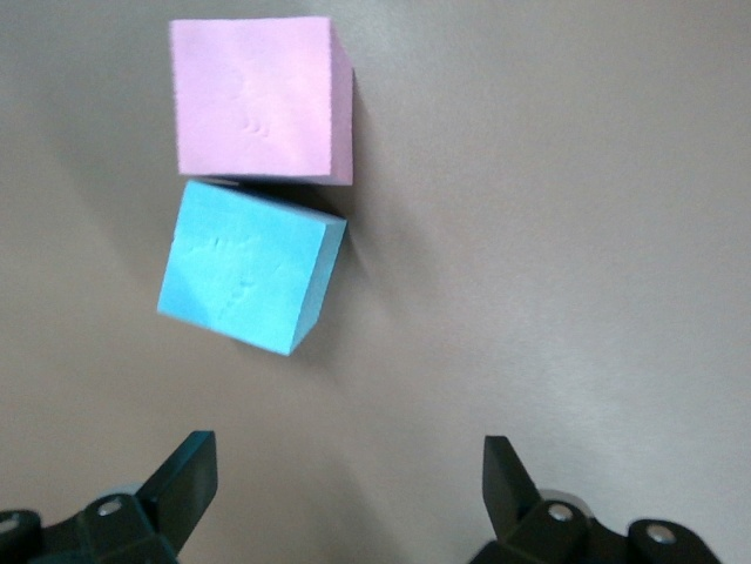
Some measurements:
Q1. Would moving the gripper right in the camera's view bring it closer to the light blue block @ (251, 255)?
A1. no

Q2. As the wrist camera sees it, which direction, right or left, takes the gripper away from contact with the light blue block @ (251, 255)?
A2. right

